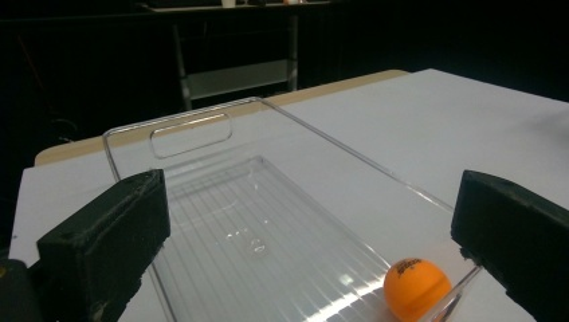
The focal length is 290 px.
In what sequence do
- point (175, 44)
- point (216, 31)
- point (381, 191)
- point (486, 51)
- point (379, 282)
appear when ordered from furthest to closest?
point (216, 31)
point (175, 44)
point (486, 51)
point (381, 191)
point (379, 282)

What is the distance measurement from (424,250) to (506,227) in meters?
0.198

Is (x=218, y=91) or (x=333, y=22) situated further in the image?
(x=333, y=22)

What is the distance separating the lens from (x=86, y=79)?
1253mm

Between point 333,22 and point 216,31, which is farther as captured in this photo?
point 333,22

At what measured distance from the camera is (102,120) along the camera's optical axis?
4.436 feet

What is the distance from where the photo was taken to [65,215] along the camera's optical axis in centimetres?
28.2

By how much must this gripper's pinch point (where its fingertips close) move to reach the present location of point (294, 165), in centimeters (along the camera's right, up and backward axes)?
(0.2, 0.2, -23.9)

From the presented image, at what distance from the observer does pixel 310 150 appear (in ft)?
1.243

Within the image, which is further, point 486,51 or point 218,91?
point 218,91

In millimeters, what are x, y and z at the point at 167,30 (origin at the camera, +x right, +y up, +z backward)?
(-614, 684, -1512)

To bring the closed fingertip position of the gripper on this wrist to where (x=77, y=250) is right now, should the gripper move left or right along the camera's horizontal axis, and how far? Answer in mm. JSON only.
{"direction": "left", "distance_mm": 47}

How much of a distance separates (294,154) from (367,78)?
42.7 centimetres

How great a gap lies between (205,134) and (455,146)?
34.8 centimetres

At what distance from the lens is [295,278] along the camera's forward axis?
0.222m

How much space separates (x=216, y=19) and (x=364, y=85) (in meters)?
0.774

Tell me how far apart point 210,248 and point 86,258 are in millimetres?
200

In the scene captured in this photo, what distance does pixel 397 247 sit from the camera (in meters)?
0.251

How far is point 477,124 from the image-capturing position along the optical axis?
0.456 metres

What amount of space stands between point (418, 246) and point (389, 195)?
0.226 feet

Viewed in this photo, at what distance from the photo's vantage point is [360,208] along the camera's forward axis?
29.1 centimetres

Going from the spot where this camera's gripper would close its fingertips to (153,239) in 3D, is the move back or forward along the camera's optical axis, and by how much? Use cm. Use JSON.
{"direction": "back", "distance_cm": 3.5}

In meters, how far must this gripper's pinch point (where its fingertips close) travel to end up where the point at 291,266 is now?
0.140

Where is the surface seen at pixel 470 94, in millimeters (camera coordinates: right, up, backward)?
(361, 130, -563)

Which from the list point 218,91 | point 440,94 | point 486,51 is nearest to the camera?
point 440,94

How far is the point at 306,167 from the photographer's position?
0.352 meters

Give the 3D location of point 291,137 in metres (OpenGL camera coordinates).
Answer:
(0.009, 0.030, -0.373)
